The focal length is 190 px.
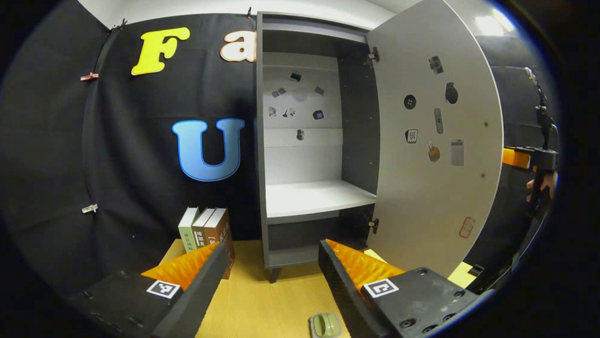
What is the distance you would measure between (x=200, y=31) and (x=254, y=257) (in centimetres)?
123.8

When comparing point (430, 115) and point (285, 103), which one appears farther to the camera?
point (285, 103)

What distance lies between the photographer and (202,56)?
2.135ft

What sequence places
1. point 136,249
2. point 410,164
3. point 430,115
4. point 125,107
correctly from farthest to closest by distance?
point 136,249
point 125,107
point 410,164
point 430,115

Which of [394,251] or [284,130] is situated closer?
[394,251]

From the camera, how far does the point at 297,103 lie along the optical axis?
2.410 feet

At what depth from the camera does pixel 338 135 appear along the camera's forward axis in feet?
2.66

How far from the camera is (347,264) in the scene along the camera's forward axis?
113 mm

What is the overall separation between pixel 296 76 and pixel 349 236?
0.75m

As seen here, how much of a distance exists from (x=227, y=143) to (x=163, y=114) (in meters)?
0.33

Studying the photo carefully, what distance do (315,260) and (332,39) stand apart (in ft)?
2.67

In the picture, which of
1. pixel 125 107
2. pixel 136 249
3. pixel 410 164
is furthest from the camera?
pixel 136 249

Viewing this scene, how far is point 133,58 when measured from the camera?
469 millimetres

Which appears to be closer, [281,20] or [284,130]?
[281,20]

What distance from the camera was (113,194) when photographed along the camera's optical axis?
0.54 meters

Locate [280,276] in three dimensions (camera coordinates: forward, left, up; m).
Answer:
(0.598, 0.053, -0.449)

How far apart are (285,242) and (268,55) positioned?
0.84 meters

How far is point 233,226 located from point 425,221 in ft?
2.68

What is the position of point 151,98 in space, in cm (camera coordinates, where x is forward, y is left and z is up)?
(58.6, 63.5, 34.1)

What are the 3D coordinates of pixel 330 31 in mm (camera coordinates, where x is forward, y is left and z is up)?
(453, -120, 486)

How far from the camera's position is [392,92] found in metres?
0.46

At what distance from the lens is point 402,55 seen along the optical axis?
1.215 ft

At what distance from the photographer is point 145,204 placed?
2.141 ft
